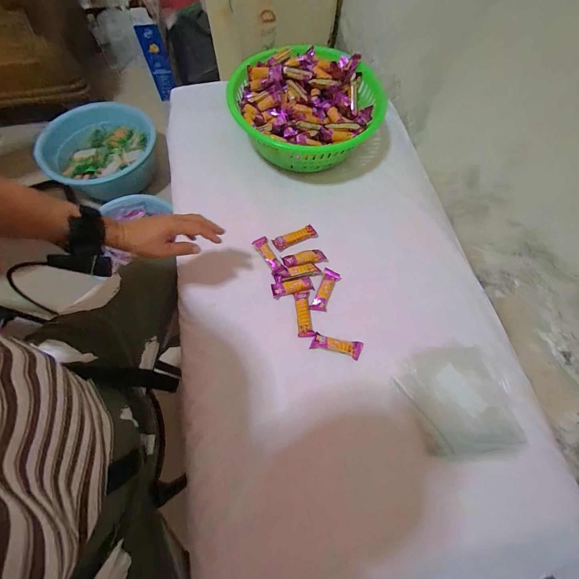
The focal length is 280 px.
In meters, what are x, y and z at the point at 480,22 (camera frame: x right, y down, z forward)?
(0.329, -0.460, 0.483)

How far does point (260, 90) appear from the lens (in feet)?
2.064

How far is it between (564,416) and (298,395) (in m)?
0.438

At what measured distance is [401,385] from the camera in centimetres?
48.0

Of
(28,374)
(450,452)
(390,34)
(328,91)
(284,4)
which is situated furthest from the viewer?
(284,4)

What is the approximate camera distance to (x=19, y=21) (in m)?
1.308

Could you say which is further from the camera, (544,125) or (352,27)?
(352,27)

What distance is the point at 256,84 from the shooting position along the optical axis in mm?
629

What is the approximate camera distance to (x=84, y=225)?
359mm

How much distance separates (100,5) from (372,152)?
6.608ft

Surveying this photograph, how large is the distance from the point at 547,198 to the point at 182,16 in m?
1.720

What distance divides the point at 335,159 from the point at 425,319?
38.5 centimetres

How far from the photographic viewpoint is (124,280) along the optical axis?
0.534 meters

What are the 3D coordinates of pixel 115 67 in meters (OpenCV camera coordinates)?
(-0.942, -1.202, 1.513)

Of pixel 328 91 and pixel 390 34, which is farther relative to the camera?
pixel 390 34

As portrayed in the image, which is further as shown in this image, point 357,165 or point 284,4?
point 284,4

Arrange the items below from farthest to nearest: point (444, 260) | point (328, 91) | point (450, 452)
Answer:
1. point (328, 91)
2. point (444, 260)
3. point (450, 452)

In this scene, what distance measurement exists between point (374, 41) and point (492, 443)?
3.342ft

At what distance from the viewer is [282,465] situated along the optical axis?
1.463ft

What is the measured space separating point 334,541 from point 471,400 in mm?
302

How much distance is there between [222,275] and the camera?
556mm

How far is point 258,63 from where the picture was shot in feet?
2.086

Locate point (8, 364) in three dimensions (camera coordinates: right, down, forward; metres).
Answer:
(-0.224, 0.060, 0.223)
